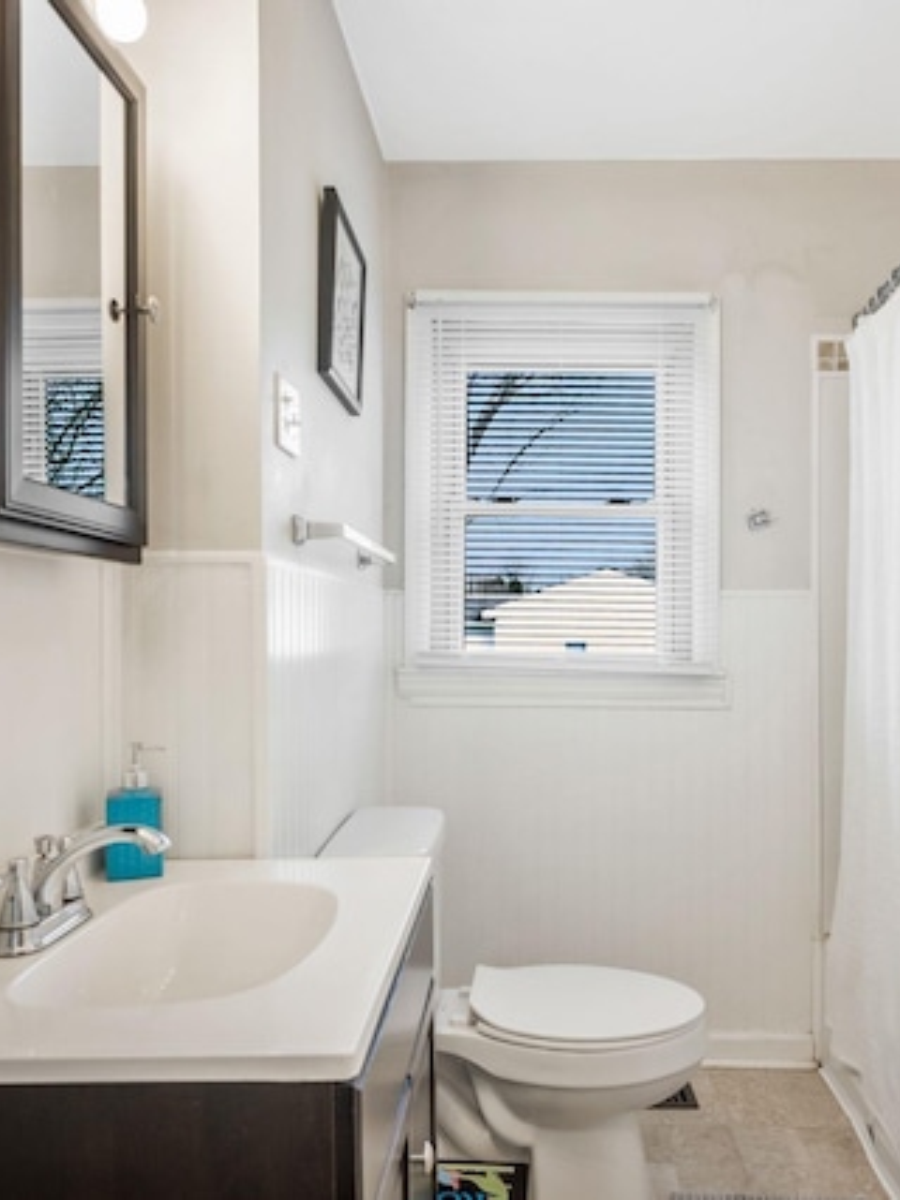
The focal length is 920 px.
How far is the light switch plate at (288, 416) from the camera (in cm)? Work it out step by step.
Endpoints: (288, 380), (287, 455)
True span ≈ 12.5 cm
Apparent span = √((288 − 287)² + (455 − 380)²) = 75 px
Distance from the camera = focal length × true span ÷ apparent span = 920 × 12.5 ÷ 75 = 153.3 cm
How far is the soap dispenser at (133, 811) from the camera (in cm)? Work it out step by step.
Endpoints: (131, 746), (133, 881)
True span ≈ 19.0 cm
Apparent span = √((133 − 131)² + (881 − 746)²) = 135 px
Distance from the camera = focal length × true span ÷ apparent span = 920 × 19.0 ÷ 135 = 129.5 cm
